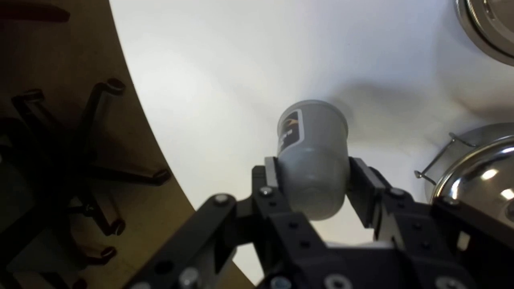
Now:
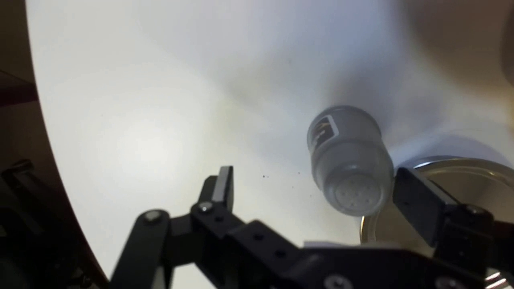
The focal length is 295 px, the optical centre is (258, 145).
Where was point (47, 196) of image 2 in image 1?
[55, 128]
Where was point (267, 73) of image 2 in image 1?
out of view
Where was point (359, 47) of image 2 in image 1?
out of view
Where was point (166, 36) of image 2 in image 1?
out of view
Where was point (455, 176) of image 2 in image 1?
out of view
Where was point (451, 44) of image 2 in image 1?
out of view
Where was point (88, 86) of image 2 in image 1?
out of view
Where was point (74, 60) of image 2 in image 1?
out of view
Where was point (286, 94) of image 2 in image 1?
out of view
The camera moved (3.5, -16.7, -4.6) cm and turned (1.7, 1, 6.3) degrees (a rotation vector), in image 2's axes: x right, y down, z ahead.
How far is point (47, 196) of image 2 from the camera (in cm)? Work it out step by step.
Match in image 1: (55, 128)
Lens distortion: small
Corrected for the turn = (55, 128) rotated by (-1.7, -1, -6.3) degrees = (47, 160)
Shift in y = 160 - 196 = -36 px
Pixels from centre = 160 - 145 = 15 px
Depth = (focal length · move down - pixels from centre · move ahead) / shift = (295 · (-16.7) - 15 · (-4.6)) / (-36) = (-4926.5 - (-69)) / (-36) = -4857.5 / (-36) = 134.9 cm
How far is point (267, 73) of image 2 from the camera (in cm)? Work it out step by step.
Match in image 1: out of view, so can't triangulate
Depth ≈ 19.6 cm
